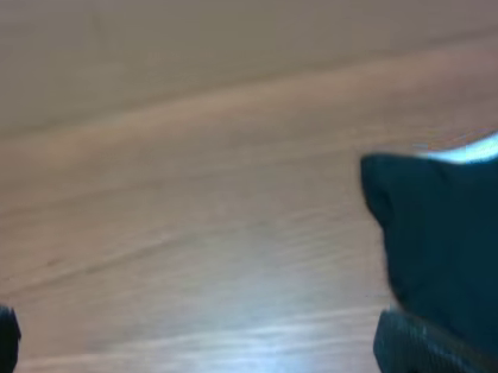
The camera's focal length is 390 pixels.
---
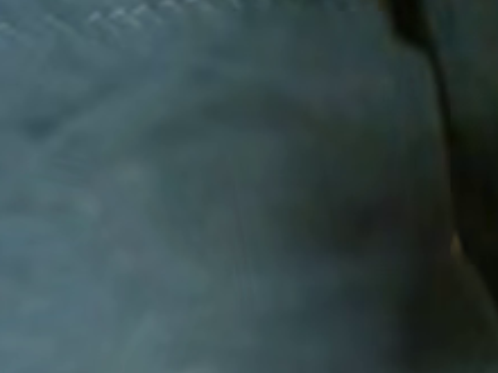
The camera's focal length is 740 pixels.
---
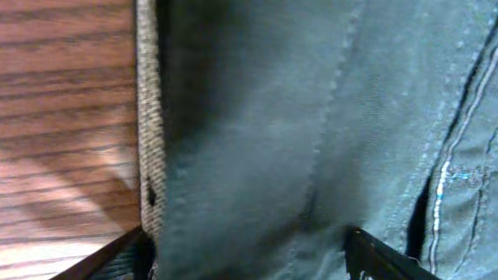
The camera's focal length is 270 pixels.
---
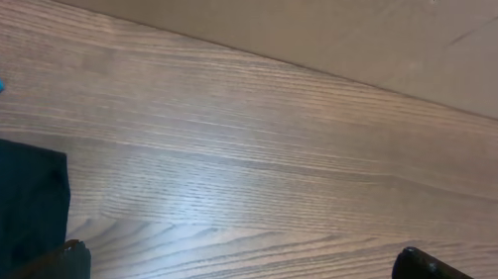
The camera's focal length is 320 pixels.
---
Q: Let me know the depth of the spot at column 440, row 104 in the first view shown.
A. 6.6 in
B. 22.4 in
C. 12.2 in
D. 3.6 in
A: B
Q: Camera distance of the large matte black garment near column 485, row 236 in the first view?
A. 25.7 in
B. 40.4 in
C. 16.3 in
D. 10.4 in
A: C
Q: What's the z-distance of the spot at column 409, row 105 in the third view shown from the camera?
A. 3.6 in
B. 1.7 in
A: A
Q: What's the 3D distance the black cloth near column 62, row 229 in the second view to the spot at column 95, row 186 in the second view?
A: 0.5 in
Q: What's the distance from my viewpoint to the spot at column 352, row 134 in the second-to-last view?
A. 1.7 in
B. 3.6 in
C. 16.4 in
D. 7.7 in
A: B
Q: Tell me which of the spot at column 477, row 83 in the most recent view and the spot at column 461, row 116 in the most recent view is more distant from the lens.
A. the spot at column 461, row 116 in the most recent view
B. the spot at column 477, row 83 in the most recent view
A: A
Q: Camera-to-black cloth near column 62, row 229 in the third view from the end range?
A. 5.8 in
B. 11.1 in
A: A
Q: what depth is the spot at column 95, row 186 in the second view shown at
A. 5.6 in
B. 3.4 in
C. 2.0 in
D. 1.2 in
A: A
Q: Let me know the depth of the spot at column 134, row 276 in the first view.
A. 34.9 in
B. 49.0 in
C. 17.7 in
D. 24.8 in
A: C
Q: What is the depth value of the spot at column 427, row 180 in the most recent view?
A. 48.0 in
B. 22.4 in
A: B
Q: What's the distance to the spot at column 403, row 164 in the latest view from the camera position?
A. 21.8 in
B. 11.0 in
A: A
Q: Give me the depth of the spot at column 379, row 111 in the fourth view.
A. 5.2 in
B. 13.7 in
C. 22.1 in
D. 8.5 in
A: C
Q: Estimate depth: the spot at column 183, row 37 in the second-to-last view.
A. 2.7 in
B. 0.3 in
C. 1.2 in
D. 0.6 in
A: A
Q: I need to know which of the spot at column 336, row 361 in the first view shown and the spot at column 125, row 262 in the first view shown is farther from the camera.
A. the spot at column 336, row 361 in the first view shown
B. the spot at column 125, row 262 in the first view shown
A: B
